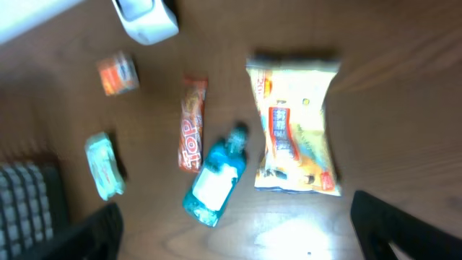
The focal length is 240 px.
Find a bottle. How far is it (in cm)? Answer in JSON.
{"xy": [224, 166], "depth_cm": 39.2}
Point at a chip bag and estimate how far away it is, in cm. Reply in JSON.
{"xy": [291, 82], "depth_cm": 34.6}
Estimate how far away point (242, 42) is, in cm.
42.2
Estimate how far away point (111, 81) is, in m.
0.481
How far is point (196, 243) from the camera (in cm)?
46.3
